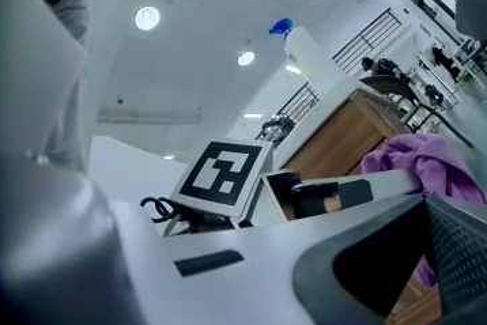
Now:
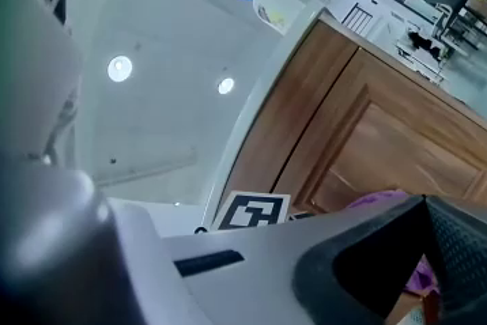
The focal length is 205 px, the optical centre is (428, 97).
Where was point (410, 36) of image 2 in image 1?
[433, 51]
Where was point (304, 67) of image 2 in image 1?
[329, 143]
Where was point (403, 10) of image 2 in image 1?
[432, 25]
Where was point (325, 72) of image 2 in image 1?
[349, 154]
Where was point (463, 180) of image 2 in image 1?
hidden
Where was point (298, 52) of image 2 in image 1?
[325, 127]
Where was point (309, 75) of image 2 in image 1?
[333, 152]
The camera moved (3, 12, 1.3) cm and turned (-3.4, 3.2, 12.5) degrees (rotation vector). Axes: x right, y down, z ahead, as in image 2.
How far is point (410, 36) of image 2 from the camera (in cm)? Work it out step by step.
Match in image 1: (433, 51)
Lens distortion: small
Corrected for the turn = (433, 51) rotated by (3.4, -3.2, -12.5) degrees = (410, 39)
Disparity in y = 39 - 36 = 3 px, too small to triangulate
Depth by eye ≈ 538.2 cm
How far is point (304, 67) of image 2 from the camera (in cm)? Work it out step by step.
Match in image 1: (329, 143)
Lens distortion: too large to triangulate
Depth by eye ≈ 25.2 cm
